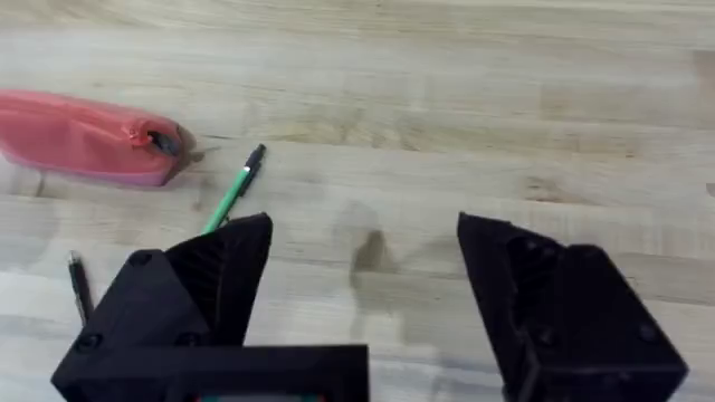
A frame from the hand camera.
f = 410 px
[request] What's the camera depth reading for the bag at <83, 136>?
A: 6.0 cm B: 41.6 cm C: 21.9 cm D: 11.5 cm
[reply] B: 41.6 cm
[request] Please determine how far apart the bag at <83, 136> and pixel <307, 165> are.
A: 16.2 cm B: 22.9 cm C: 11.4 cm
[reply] B: 22.9 cm
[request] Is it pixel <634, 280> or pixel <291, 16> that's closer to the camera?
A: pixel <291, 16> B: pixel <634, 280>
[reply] B: pixel <634, 280>
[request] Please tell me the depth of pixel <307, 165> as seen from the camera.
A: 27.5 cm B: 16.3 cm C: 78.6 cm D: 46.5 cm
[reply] D: 46.5 cm
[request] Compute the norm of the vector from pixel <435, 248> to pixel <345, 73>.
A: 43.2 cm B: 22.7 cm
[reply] B: 22.7 cm
